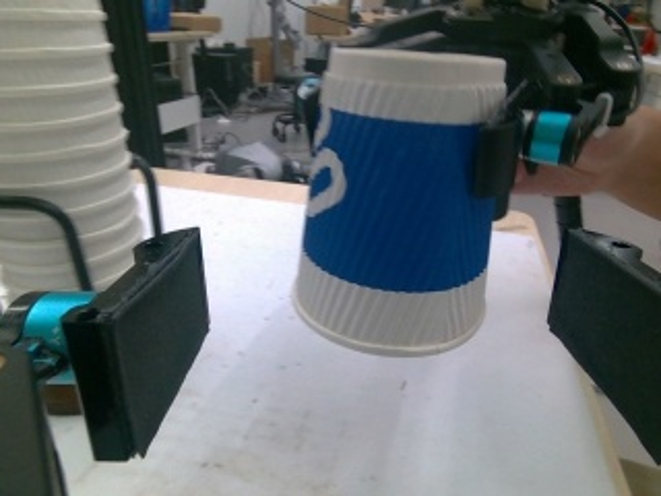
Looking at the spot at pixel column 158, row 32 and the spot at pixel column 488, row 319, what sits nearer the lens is the spot at pixel column 488, row 319.
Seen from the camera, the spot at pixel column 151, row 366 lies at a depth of 0.076 m.
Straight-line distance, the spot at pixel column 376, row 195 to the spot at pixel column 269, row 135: 3.326 m.
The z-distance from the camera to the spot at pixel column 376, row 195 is 0.133 m.
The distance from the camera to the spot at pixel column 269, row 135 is 3.323 m.
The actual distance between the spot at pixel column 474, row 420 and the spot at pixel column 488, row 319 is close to 0.108 m.
